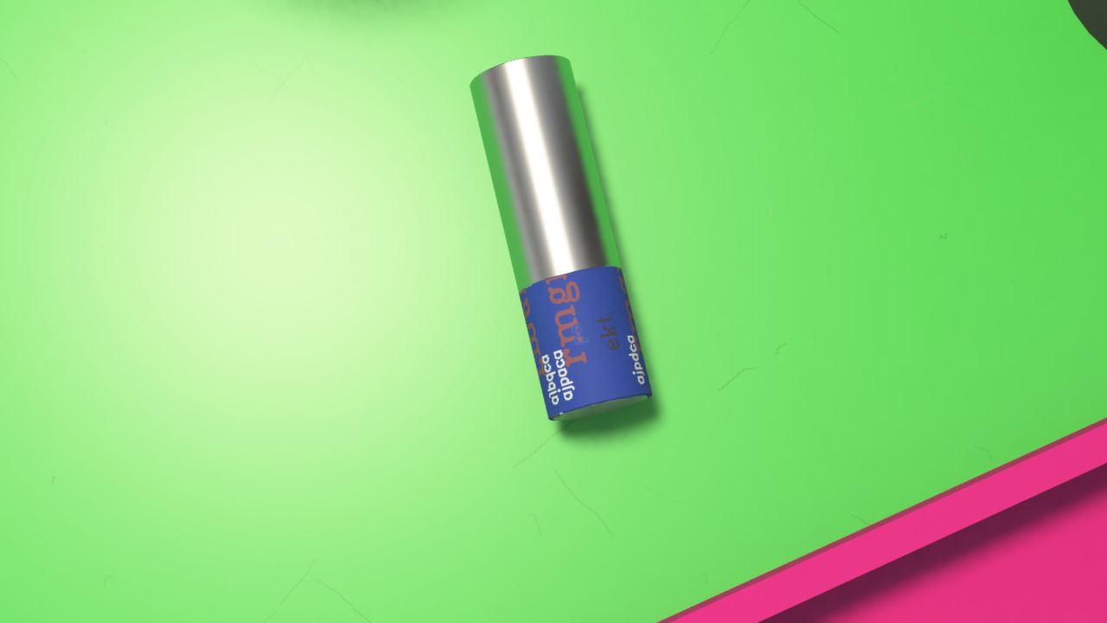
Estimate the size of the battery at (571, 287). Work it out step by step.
Physical size ≈ 7.1 cm
Opposite edges: (517, 60), (601, 412)
Size in pixels = √((601 - 517)² + (412 - 60)²) = 362 px
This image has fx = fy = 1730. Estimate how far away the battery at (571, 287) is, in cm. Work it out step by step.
Distance = focal length · physical size / size in pixels = 1730 · 7.1 / 362 = 33.9 cm
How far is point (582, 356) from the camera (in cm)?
33.1
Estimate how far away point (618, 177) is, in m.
0.36
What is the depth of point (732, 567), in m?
0.34
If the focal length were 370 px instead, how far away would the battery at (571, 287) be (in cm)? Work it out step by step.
Distance = focal length · physical size / size in pixels = 370 · 7.1 / 362 = 7.3 cm
